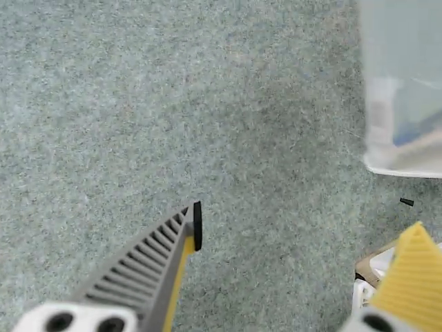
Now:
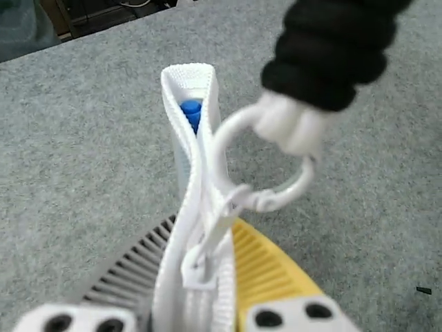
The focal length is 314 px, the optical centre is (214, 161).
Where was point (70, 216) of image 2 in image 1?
[61, 96]
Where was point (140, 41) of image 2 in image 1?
out of view
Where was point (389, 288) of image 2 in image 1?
[374, 196]
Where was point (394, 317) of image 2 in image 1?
[373, 222]
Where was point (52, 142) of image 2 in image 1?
[39, 12]
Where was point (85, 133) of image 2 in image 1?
[76, 5]
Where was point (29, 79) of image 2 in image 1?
out of view
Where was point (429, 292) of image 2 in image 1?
[412, 204]
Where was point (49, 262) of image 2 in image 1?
[41, 141]
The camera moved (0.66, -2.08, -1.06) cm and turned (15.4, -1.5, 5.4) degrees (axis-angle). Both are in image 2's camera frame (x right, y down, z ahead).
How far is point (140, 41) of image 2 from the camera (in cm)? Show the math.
In image 1: out of view, so can't triangulate
Depth ~ 43.7 cm
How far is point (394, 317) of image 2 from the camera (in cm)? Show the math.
In image 1: (373, 222)
Lens distortion: small
Without the rotation = (373, 222) rotated by (-15.4, 1.5, -5.4) degrees = (408, 300)
Disparity in y = 300 - 317 = -17 px
Pixels from centre = 300 - 161 = 139 px
Depth = (focal length * move down - pixels from centre * move ahead) / disparity = (314 * (-2.08) - 139 * (-1.06)) / (-17) = (-653.12 - (-147.34)) / (-17) = -505.78 / (-17) = 29.8 cm
